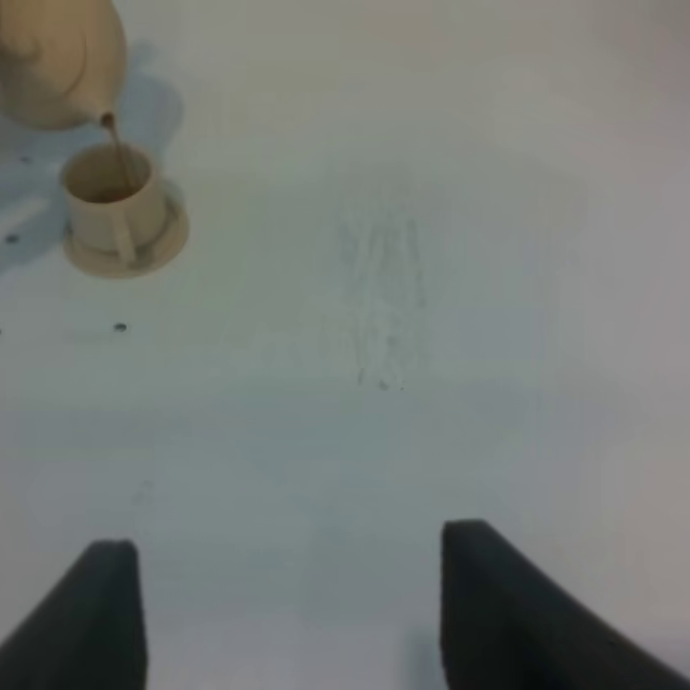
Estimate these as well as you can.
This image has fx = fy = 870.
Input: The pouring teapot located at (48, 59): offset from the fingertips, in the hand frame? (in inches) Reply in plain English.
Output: The fingertips need to go 3.1 inches to the left, 1.6 inches up and 11.7 inches forward.
